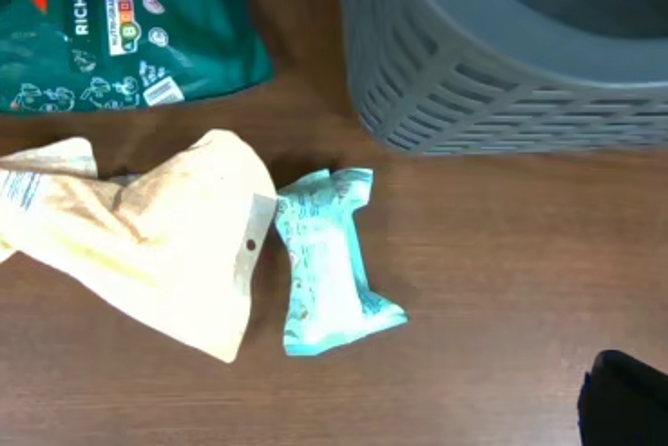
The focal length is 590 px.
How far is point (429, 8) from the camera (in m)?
0.151
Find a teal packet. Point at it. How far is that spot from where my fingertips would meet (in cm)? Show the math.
Where the fingertips would meet: pixel (297, 387), depth ~ 9.5 cm
Teal packet: pixel (339, 312), depth ~ 37.7 cm
Ahead = object depth - fingertip depth = 37.7 - 9.5 = 28.2 cm
Right of the fingertips ~ 2.4 cm
Down from the fingertips ~ 5.2 cm
Distance = sqrt(ahead**2 + right**2 + down**2) = sqrt(28.2**2 + 2.4**2 + 5.2**2) = 28.8 cm
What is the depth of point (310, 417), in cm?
40.0
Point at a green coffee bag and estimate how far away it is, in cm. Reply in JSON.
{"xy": [85, 17], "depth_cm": 36.2}
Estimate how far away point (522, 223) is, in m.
0.443
